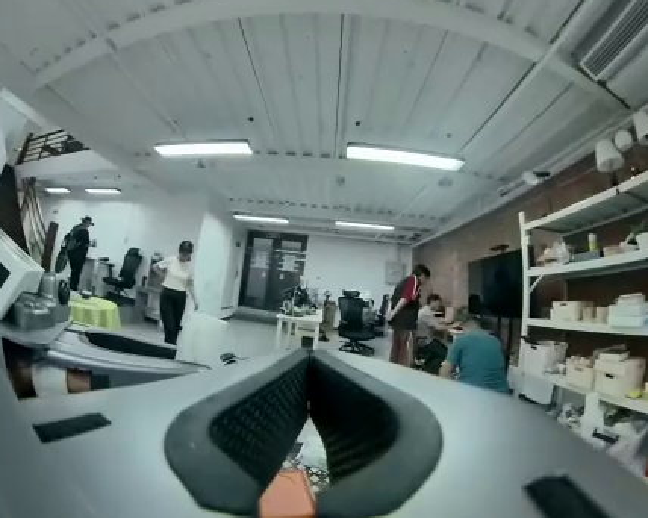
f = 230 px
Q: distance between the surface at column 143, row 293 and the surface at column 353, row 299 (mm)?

4113 mm

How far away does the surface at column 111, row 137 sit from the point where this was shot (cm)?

233.9 cm

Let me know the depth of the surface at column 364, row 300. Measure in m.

4.183 m

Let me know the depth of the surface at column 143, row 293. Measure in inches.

149.2 in

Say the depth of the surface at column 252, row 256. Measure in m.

5.431 m

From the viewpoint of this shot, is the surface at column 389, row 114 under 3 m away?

yep

